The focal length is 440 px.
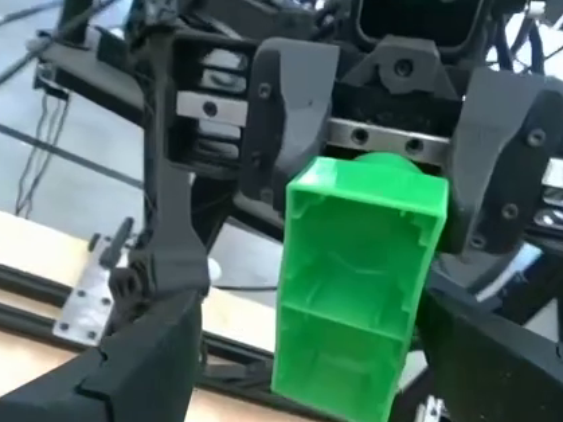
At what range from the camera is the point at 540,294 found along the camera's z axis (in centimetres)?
45.0

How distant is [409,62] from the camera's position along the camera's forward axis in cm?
16.3

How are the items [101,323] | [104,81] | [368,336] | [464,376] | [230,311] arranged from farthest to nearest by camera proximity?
[104,81]
[230,311]
[101,323]
[368,336]
[464,376]

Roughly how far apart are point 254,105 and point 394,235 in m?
0.089

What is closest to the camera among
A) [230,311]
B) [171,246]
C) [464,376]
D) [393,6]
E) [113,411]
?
[113,411]

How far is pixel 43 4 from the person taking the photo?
3.696 m

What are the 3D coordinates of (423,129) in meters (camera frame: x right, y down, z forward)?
(0.052, -0.030, 0.163)

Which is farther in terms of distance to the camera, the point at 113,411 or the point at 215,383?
the point at 215,383

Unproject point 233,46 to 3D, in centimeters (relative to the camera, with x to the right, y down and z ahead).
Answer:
(-1.9, -6.4, 17.1)

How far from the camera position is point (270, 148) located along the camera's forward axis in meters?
0.170

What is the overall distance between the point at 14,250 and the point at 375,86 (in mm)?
536

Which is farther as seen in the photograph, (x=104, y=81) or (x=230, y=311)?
(x=104, y=81)

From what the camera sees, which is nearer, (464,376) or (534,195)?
(464,376)

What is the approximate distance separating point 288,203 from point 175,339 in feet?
0.130

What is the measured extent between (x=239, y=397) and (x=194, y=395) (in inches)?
2.30

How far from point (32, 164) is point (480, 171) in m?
2.312

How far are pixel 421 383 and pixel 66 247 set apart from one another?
19.63 inches

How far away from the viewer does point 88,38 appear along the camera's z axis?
79.2 cm

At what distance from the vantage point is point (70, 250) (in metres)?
0.583

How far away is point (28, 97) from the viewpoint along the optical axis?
250.7 cm

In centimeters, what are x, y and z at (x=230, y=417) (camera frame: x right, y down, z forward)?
(-6.1, 24.4, 50.3)

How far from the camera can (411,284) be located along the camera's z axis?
0.338 ft

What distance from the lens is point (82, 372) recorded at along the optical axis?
6.3 centimetres
